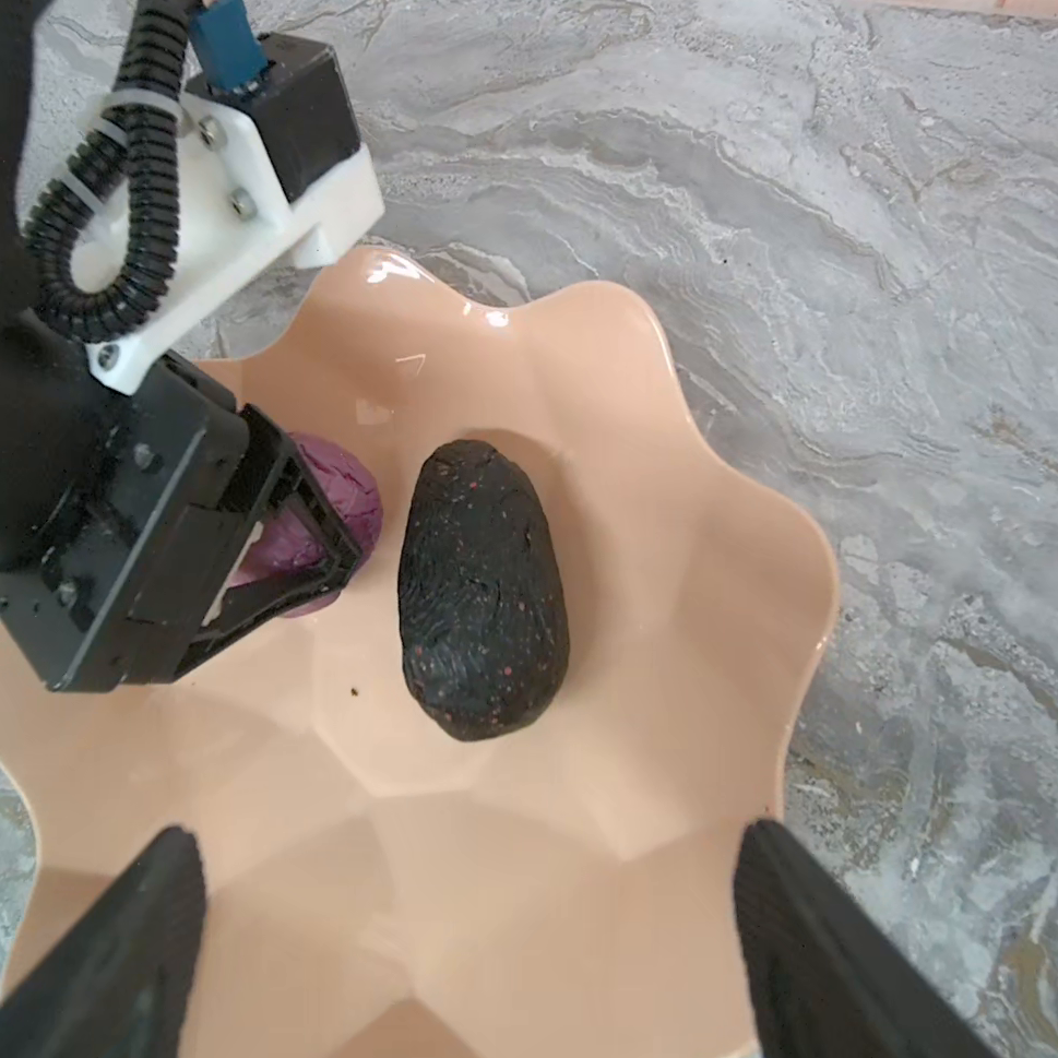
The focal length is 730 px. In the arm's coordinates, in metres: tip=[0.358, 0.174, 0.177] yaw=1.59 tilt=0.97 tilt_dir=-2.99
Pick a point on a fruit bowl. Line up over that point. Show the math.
Fruit bowl: pixel (473, 942)
Going straight down, the gripper lands at: (548, 862)
Gap right in the image ≈ -0.022 m
Gap up in the image ≈ -0.020 m
Image right, in the arm's axes = (cos(yaw), sin(yaw)) = (cos(1.59), sin(1.59)) = (-0.019, 1.000)
Image up, in the arm's axes = (-sin(yaw), cos(yaw)) = (-1.000, -0.019)
Move = gap right × image right + gap up × image up = -0.022 × (-0.019, 1.000) + (-0.020) × (-1.000, -0.019) = (0.020, -0.022) m
New position = tip + move = (0.358, 0.174) + (0.020, -0.022) = (0.378, 0.152) m
Length of the move = √(0.020² + (-0.022)²) = 0.030 m
Lined up to begin with (within 0.02 m)? 0.030 ≥ 0.02, so no
